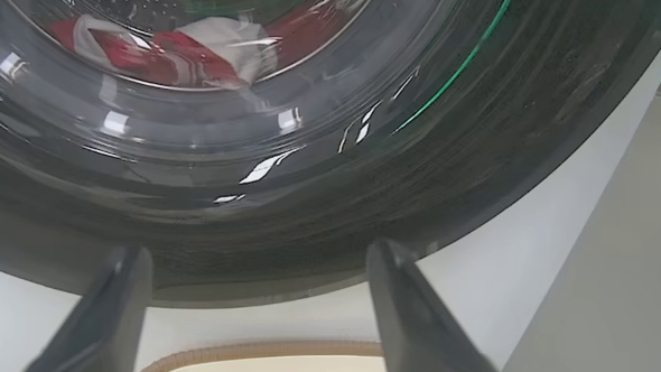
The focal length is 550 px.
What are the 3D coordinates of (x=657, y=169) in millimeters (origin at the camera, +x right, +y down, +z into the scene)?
(584, -31, 1068)

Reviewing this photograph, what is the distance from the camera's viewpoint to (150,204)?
33.2 cm

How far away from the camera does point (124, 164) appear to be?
1.110 ft

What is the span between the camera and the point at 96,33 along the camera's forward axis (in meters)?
0.351

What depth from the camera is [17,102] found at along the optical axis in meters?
0.311

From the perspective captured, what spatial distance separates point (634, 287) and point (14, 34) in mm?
806

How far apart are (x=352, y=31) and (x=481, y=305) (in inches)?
10.59

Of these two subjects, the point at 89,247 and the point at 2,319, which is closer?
the point at 89,247

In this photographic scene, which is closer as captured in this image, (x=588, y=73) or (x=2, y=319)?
(x=588, y=73)

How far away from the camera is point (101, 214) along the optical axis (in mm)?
326

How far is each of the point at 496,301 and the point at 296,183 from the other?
243mm

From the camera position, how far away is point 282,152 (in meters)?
0.360

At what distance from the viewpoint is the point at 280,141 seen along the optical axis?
0.366 metres

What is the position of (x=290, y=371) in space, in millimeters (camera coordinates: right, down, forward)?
(-35, 161, 486)

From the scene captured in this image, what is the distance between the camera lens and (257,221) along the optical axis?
349mm

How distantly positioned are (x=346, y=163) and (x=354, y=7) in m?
0.101

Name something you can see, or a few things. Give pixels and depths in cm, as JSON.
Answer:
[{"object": "clothes", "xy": [169, 53], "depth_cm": 37.4}, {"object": "washing machine door", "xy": [550, 59], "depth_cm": 30.1}]
